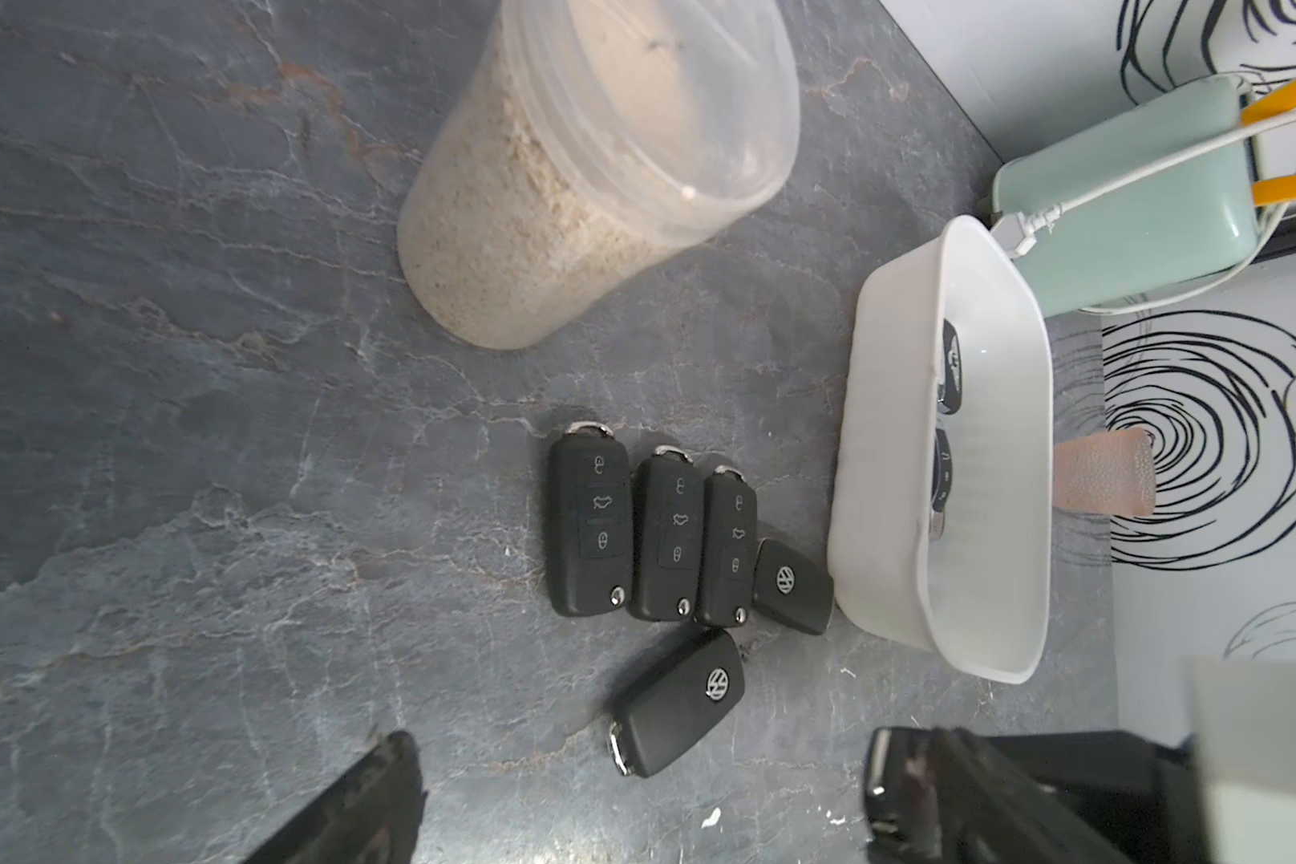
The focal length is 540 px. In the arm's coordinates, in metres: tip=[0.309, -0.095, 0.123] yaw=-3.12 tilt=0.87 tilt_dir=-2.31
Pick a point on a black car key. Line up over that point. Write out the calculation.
Black car key: pixel (688, 691)
Where the gripper would land: (458, 639)
Gap right in the picture ≈ 0.088 m
Gap up in the picture ≈ -0.029 m
Picture right, in the arm's axes = (cos(yaw), sin(yaw)) = (cos(-3.12), sin(-3.12)) = (-1.000, -0.022)
Picture up, in the arm's axes = (-sin(yaw), cos(yaw)) = (0.022, -1.000)
Move = gap right × picture right + gap up × picture up = 0.088 × (-1.000, -0.022) + (-0.029) × (0.022, -1.000) = (-0.089, 0.027) m
Goal = tip + move = (0.309, -0.095) + (-0.089, 0.027) = (0.220, -0.068) m
Distance to move = √((-0.089)² + 0.027²) = 0.093 m
Lined up already (within 0.02 m)? 0.093 ≥ 0.02, so no
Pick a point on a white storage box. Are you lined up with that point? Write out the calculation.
White storage box: pixel (955, 594)
Where the gripper would land: (458, 639)
Gap right in the picture ≈ 0.341 m
Gap up in the picture ≈ -0.014 m, after correcting for the viewing angle (in raw pixels, the point is above the landing spot)
Picture right, in the arm's axes = (cos(yaw), sin(yaw)) = (cos(-3.12), sin(-3.12)) = (-1.000, -0.022)
Picture up, in the arm's axes = (-sin(yaw), cos(yaw)) = (0.022, -1.000)
Move = gap right × picture right + gap up × picture up = 0.341 × (-1.000, -0.022) + (-0.014) × (0.022, -1.000) = (-0.341, 0.006) m
Goal = tip + move = (0.309, -0.095) + (-0.341, 0.006) = (-0.032, -0.089) m
Distance to move = √((-0.341)² + 0.006²) = 0.341 m
Lined up (within 0.02 m)? 0.341 ≥ 0.02, so no
